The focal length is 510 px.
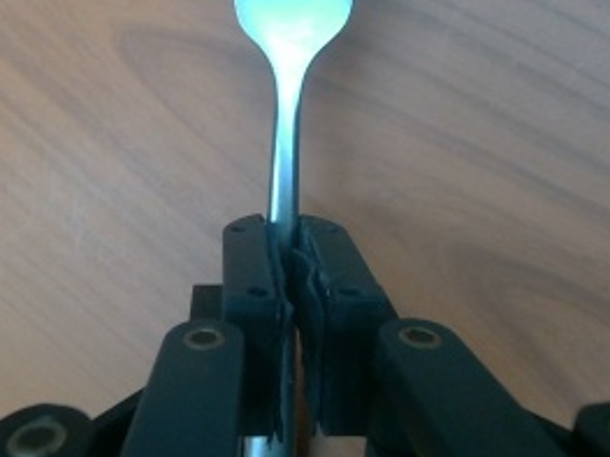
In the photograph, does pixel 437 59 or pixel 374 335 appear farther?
pixel 437 59

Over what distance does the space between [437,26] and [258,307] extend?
0.078 metres

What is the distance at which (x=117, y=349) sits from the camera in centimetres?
13.3

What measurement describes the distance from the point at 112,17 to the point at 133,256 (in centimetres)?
6.4

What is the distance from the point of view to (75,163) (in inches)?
5.18

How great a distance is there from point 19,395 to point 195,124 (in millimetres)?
96

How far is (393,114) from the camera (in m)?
0.119

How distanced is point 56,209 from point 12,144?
0.077ft

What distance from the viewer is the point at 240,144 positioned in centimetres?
12.5

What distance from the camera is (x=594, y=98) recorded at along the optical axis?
0.112m

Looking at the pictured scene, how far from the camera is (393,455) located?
0.073m

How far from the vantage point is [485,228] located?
0.117 m

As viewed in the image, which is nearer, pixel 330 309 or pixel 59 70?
pixel 330 309

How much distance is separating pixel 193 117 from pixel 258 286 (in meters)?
0.064

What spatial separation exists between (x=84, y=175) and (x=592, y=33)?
0.404 feet

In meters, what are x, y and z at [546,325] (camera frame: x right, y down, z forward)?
(0.051, 0.021, 0.117)

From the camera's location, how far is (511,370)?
118 millimetres

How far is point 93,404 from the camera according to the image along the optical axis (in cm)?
13.6

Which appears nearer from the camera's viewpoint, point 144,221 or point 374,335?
point 374,335

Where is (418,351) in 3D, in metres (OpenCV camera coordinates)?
(0.015, 0.017, 0.071)

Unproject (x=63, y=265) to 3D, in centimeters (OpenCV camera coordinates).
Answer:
(-6.8, 1.1, 13.4)
